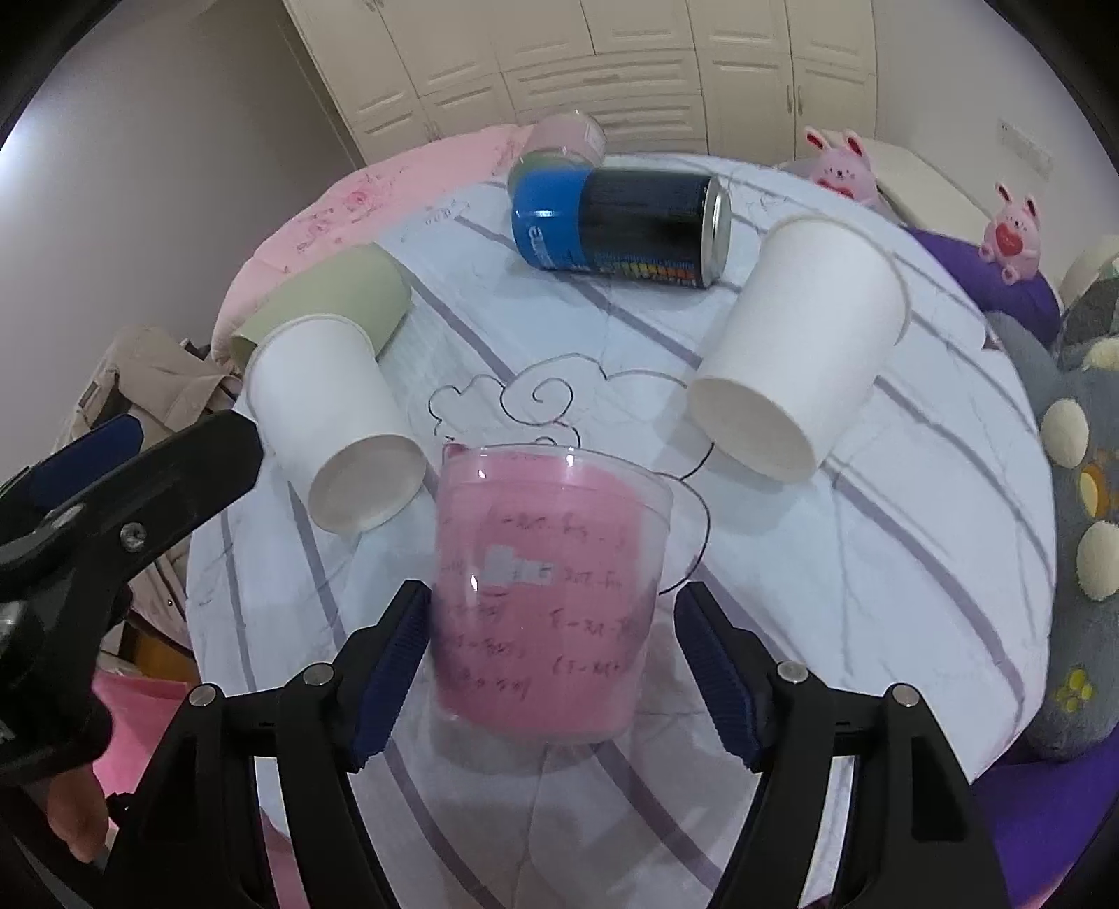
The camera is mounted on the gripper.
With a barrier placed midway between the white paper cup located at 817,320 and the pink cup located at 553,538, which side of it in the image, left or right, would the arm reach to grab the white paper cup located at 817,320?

right

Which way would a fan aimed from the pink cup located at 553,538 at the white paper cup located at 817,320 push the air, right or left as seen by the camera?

right

